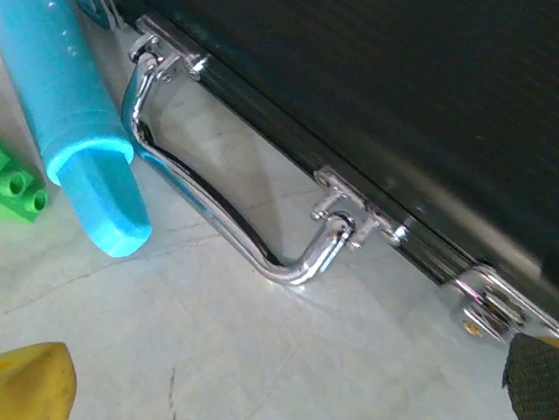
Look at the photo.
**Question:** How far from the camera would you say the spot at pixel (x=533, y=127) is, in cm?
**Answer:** about 11.2 cm

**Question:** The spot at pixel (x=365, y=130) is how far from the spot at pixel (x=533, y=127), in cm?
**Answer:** about 4.3 cm

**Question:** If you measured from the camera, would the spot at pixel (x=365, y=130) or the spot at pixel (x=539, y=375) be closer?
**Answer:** the spot at pixel (x=539, y=375)

